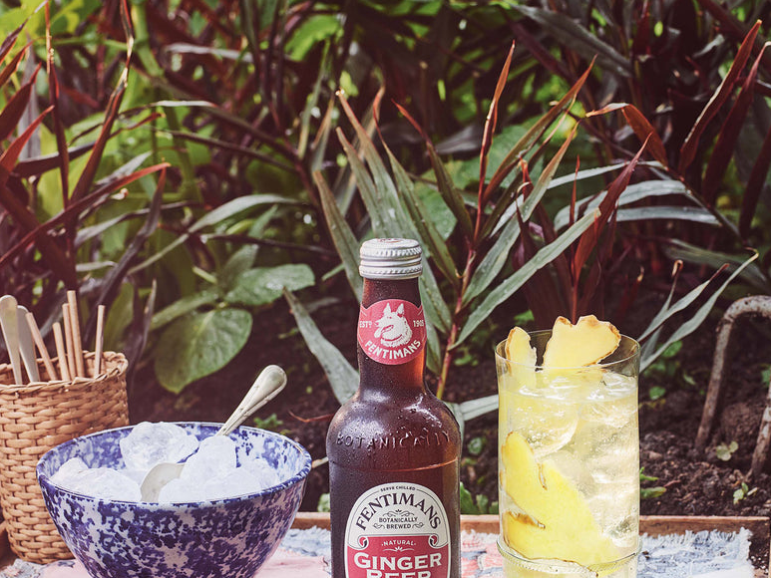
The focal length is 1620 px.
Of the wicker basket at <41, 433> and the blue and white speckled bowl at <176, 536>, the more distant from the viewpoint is the wicker basket.
